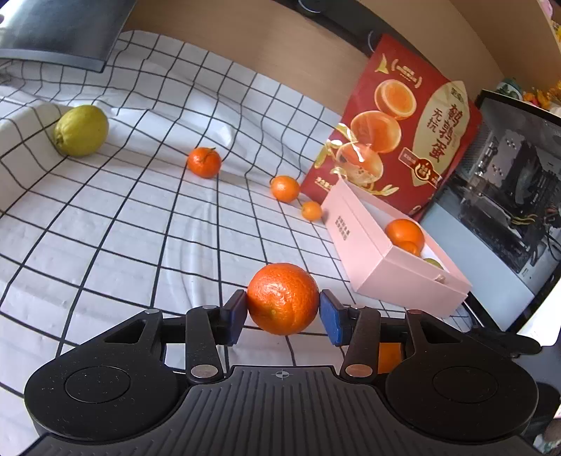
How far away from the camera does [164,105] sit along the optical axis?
0.336m

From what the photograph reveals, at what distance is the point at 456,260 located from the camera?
415 millimetres

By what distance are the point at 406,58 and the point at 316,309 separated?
17.86 inches

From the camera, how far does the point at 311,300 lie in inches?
5.45

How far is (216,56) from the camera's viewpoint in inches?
14.19

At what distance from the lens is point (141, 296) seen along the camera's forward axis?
0.467 feet

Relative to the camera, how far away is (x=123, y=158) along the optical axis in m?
0.268

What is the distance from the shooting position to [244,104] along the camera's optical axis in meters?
0.416

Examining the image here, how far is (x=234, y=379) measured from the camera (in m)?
0.056

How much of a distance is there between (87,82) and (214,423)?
0.464 m

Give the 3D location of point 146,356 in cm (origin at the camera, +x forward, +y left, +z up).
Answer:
(6.0, 3.8, -3.5)

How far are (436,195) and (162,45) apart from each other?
64.1 centimetres

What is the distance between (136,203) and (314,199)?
31.9 cm

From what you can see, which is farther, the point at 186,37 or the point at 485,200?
the point at 485,200

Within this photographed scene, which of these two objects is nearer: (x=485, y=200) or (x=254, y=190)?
(x=254, y=190)

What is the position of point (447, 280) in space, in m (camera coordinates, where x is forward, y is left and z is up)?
(0.280, -0.213, -0.063)

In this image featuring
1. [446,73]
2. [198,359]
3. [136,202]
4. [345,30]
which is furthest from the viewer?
[446,73]

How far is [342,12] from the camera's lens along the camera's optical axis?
330mm

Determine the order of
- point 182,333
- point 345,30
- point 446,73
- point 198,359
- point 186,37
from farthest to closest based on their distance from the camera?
point 446,73 → point 345,30 → point 186,37 → point 182,333 → point 198,359

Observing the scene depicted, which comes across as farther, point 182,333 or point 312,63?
point 312,63

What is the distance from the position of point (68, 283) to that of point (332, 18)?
50.7cm

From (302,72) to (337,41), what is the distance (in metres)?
0.096

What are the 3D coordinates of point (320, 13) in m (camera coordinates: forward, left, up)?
(0.329, -0.068, 0.370)
